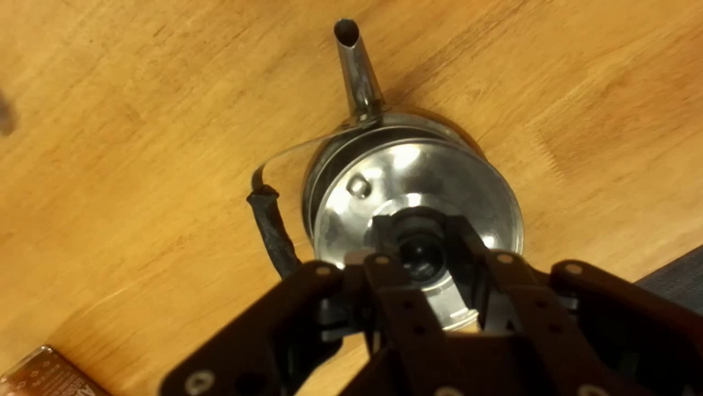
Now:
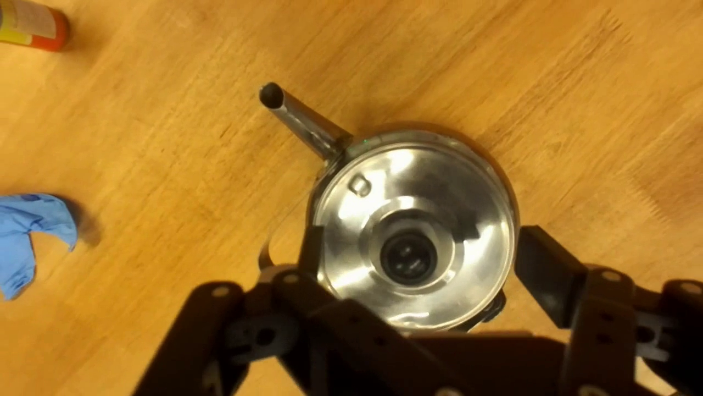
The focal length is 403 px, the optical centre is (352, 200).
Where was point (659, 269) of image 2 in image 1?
[548, 219]
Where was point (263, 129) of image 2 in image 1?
[200, 34]
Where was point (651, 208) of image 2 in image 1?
[549, 162]
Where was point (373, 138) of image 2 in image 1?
moved
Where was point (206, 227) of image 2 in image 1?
[131, 129]
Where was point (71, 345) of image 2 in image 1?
out of view
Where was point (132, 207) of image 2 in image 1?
[52, 98]
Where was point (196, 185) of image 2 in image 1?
[124, 83]
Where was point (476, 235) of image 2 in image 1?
moved
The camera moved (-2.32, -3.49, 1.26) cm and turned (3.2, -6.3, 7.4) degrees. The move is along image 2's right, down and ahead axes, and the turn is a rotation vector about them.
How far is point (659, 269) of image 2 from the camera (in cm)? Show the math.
Same point in image 1: (548, 219)
Lens distortion: small
Corrected for the turn = (548, 219) rotated by (-3.2, 6.3, -7.4) degrees = (609, 213)
Parallax in y = 213 - 269 = -56 px
Pixels from centre = 213 - 200 = 13 px
Depth = (focal length × move down - pixels from centre × move ahead) / parallax = (403 × (-3.49) - 13 × 1.26) / (-56) = (-1406.47 - 16.38) / (-56) = -1422.85 / (-56) = 25.4 cm
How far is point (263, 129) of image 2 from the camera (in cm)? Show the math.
Same point in image 1: (200, 34)
Lens distortion: small
Corrected for the turn = (200, 34) rotated by (-3.2, 6.3, -7.4) degrees = (234, 82)
Parallax in y = 82 - 129 = -47 px
Pixels from centre = 82 - 200 = -118 px
Depth = (focal length × move down - pixels from centre × move ahead) / parallax = (403 × (-3.49) - (-118) × 1.26) / (-47) = (-1406.47 - (-148.68)) / (-47) = -1257.79 / (-47) = 26.8 cm
